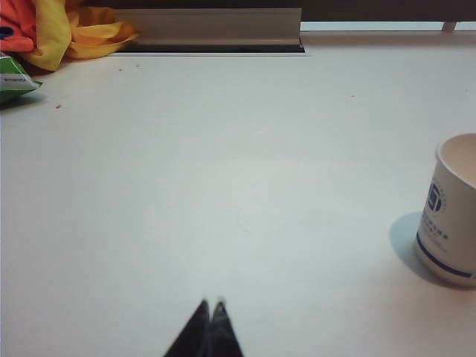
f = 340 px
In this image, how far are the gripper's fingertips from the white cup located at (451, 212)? 17.6 centimeters
